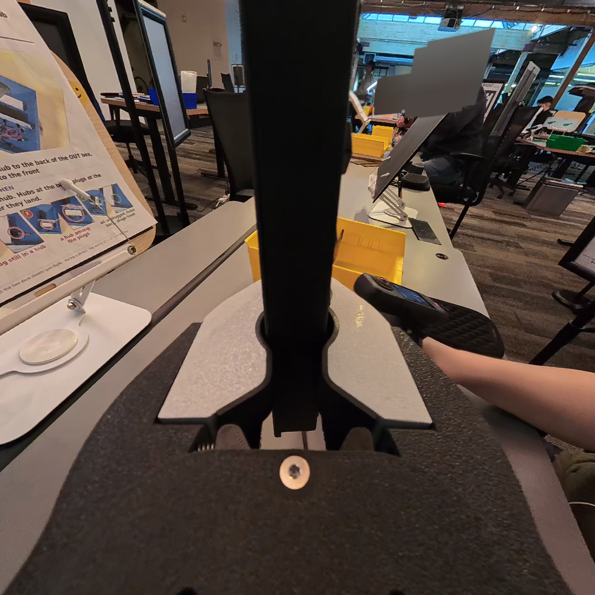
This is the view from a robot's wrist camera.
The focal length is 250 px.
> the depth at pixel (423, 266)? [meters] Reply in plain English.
Seen from the camera, pixel (423, 266) lies at a depth of 0.649 m.
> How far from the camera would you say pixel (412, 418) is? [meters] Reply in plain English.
The range from the camera to pixel (412, 418) is 0.064 m.
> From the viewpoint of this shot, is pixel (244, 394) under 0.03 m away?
no
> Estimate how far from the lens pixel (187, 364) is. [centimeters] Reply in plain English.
The z-distance from the camera to pixel (187, 364) is 7.6 cm.
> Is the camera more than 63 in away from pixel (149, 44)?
no
